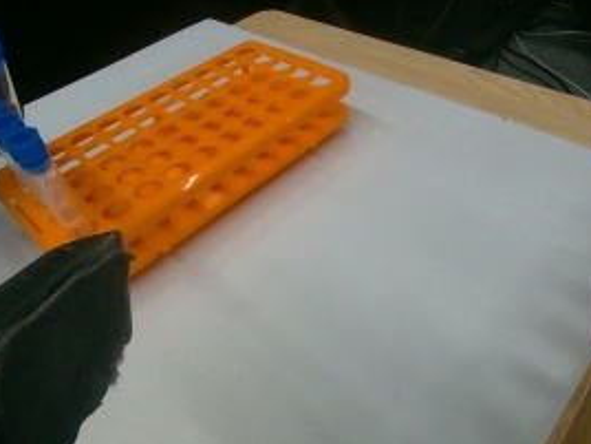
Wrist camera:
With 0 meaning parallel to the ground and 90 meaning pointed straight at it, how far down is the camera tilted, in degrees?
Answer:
Roughly 44 deg
